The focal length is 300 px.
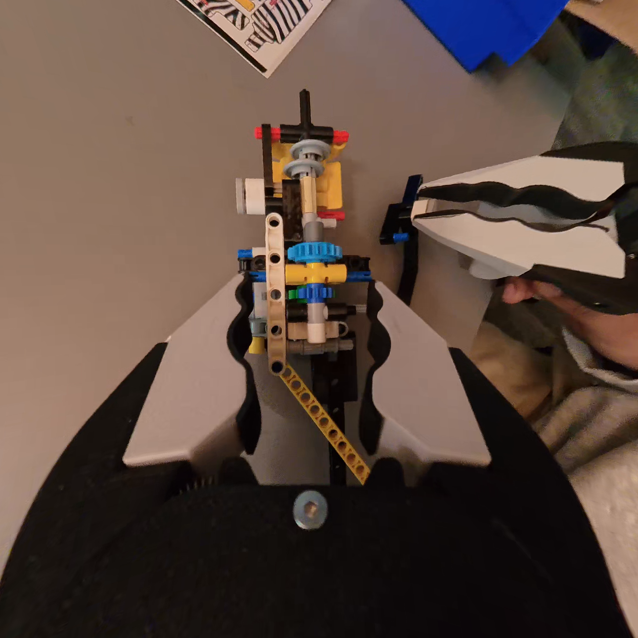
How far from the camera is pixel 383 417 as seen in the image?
0.234ft

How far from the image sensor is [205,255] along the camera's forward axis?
0.538 feet

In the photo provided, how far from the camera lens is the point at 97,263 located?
14.4cm

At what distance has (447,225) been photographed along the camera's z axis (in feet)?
0.530

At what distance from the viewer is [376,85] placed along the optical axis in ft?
0.734

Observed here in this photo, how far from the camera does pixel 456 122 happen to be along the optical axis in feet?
0.835

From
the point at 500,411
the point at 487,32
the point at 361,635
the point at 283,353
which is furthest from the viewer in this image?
the point at 487,32

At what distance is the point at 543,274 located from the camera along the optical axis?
5.89 inches

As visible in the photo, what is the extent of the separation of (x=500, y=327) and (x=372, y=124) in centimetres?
25.2

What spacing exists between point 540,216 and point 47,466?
0.289 meters

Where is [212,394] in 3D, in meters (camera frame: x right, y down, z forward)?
(-0.027, 0.019, 0.076)

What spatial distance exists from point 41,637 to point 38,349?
132 millimetres

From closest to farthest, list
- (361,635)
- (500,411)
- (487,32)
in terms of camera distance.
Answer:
(361,635) → (500,411) → (487,32)

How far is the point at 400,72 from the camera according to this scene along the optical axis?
0.235 metres

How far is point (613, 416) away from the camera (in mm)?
237

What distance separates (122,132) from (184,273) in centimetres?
8.2

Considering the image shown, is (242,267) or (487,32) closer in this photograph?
(242,267)

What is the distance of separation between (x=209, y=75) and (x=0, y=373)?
0.192 metres

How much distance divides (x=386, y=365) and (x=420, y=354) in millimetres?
12

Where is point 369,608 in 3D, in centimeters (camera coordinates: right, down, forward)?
(0.7, 3.9, 4.2)

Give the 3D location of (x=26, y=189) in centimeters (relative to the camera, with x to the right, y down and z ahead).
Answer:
(-13.8, -6.1, 13.6)

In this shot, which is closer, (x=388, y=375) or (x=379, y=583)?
(x=379, y=583)

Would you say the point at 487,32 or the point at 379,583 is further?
the point at 487,32
